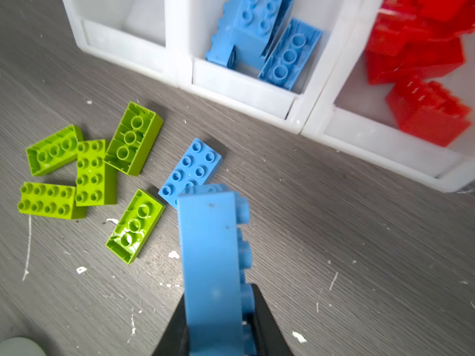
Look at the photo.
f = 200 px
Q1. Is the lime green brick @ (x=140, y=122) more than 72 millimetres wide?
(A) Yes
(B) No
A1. B

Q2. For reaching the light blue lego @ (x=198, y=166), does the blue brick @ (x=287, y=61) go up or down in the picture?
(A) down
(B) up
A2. A

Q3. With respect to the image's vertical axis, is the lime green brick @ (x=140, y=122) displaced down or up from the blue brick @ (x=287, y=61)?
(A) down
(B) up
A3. A

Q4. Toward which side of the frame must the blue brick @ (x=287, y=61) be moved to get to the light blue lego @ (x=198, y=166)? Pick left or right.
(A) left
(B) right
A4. A

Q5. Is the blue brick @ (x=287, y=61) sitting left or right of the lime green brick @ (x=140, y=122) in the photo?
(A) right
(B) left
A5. A

